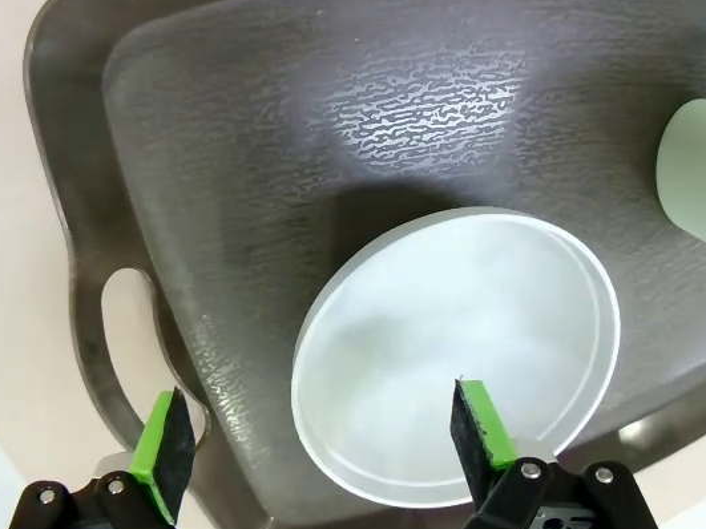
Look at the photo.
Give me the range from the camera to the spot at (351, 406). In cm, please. 17.9
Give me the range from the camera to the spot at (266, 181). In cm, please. 17.3
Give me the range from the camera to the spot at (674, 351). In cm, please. 23.2
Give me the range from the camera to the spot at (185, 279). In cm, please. 18.1
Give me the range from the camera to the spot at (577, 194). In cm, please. 19.1
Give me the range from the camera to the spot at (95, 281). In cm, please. 15.8
